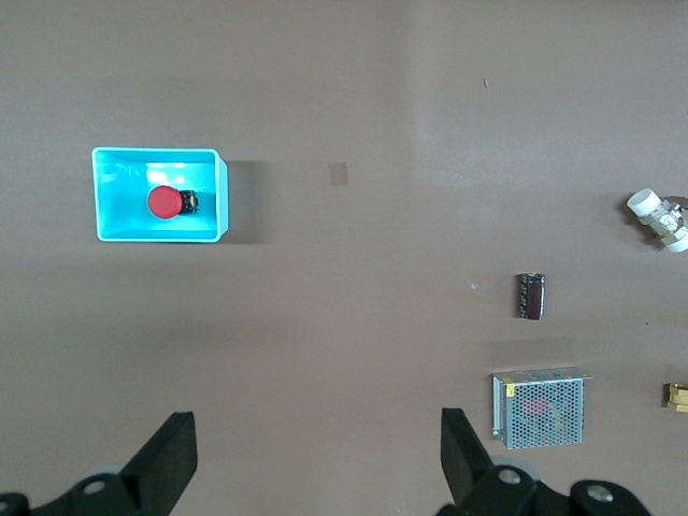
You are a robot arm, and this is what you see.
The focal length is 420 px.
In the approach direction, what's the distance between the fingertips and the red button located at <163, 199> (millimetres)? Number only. 323
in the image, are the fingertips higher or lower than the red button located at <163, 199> lower
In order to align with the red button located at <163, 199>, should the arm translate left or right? left
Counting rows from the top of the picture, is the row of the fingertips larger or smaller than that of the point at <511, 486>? smaller
